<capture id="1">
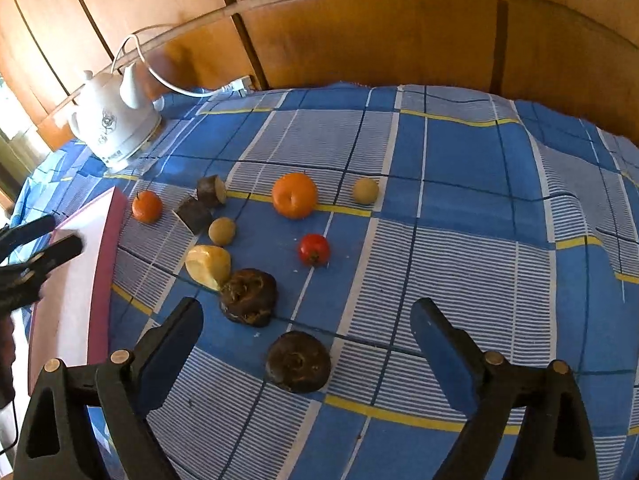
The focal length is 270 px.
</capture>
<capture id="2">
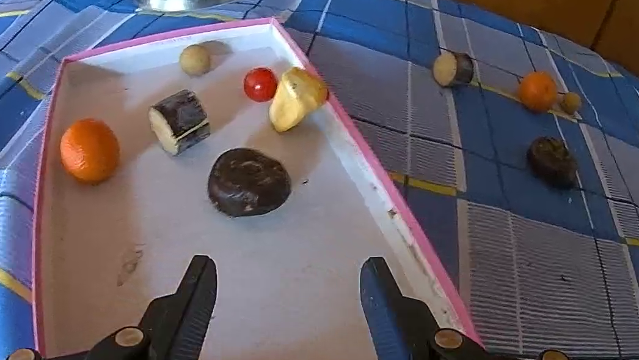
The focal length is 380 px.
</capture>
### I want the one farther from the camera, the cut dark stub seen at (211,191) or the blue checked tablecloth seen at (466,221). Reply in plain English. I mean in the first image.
That would be the cut dark stub.

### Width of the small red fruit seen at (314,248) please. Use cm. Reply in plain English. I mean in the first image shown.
Around 2.6 centimetres, I'd say.

